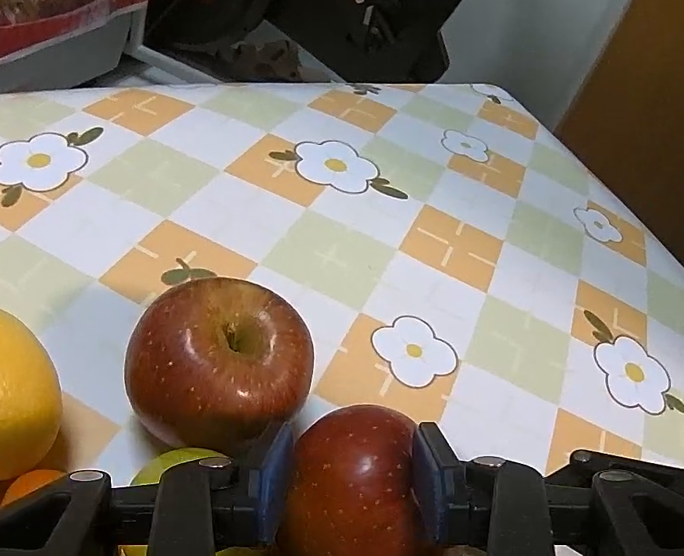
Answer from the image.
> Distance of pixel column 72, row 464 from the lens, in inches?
7.4 in
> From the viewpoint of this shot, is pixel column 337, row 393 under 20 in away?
yep
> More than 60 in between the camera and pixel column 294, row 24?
nope
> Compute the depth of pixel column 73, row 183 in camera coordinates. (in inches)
11.3 in
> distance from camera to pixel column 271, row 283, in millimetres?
276 mm
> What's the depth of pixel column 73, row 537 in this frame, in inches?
2.9 in
